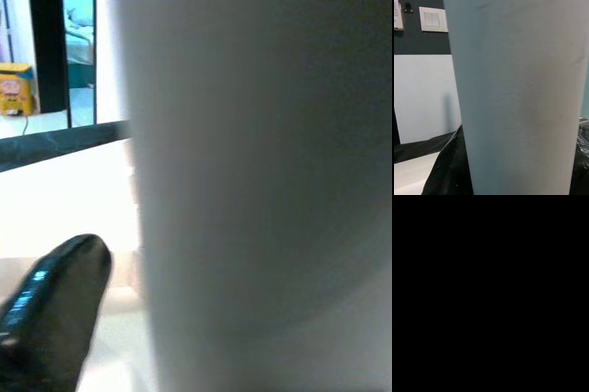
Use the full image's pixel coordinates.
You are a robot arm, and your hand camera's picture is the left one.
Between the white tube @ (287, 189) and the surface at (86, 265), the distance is 0.058m.
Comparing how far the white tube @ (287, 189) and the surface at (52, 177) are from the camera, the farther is the surface at (52, 177).
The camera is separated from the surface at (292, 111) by 0.059m.
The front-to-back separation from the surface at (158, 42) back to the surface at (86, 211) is 0.219m.
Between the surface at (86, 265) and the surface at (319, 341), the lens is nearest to the surface at (319, 341).
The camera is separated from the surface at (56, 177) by 0.292m.
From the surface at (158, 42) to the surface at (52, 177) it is 0.268m.
